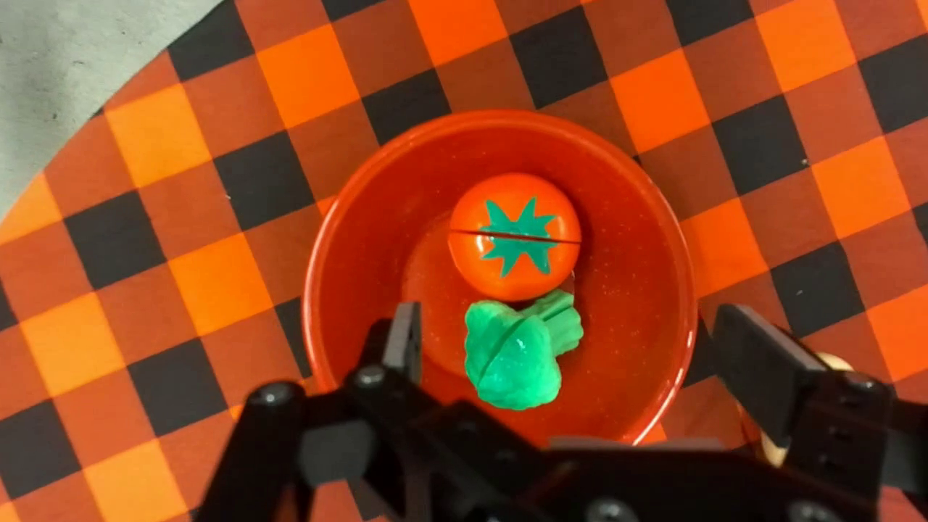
Give your best guess for how wide the toy tomato is.
Answer:
5.7 cm
Tell me how far it is between the toy tomato near 513,236 and the red bowl near 381,265.
Answer:
6.9 cm
Quick one: depth of the red bowl?
Answer:
25.5 cm
